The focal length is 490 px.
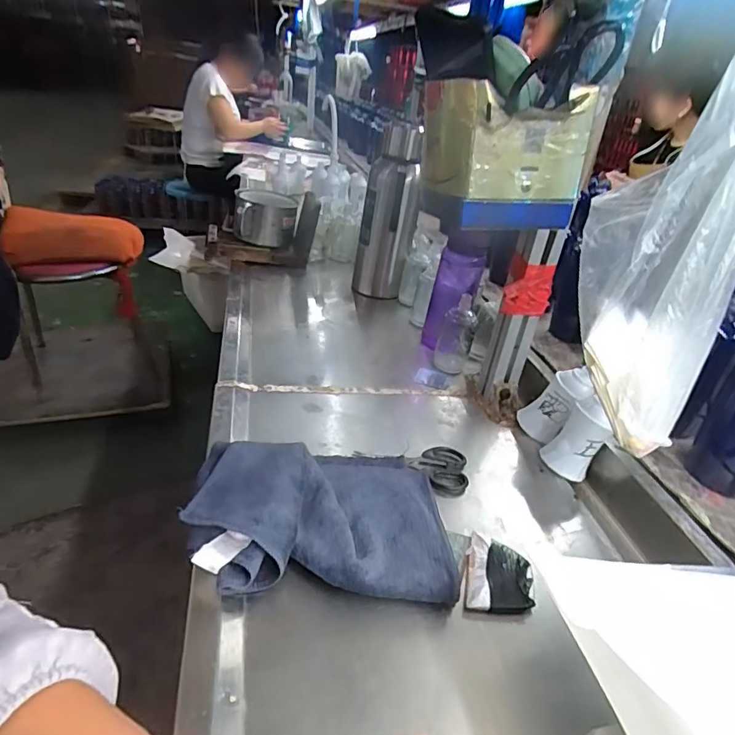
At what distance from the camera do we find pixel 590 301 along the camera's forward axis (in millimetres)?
422

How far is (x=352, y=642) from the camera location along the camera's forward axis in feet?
1.27

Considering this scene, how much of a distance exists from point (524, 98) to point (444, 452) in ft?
1.28

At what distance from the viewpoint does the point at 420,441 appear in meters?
0.62

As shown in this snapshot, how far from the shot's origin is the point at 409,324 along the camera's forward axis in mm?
915

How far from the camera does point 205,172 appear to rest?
243.9 centimetres

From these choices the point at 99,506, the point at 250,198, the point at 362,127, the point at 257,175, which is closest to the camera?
the point at 250,198

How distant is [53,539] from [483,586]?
103.8 centimetres

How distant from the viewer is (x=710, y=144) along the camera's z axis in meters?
0.34

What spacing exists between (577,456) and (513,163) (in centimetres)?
34.8

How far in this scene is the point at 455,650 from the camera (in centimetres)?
39.5

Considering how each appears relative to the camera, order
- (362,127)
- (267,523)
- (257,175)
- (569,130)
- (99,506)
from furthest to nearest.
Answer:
(362,127) → (257,175) → (99,506) → (569,130) → (267,523)

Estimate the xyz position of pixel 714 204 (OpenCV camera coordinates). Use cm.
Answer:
(24.5, -11.6, 34.8)

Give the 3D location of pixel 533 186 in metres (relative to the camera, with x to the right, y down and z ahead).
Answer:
(0.178, -0.194, 0.528)

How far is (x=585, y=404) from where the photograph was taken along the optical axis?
0.60 meters

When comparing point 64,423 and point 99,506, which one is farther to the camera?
point 64,423

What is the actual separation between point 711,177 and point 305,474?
0.41 metres

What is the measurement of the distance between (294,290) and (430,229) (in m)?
0.62

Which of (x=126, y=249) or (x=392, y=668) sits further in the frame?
(x=126, y=249)

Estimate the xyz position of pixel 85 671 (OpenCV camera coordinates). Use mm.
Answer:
(-160, 173, 279)

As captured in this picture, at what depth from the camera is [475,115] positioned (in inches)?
18.75

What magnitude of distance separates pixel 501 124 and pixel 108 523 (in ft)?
3.82

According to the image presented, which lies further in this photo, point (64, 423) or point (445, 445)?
point (64, 423)
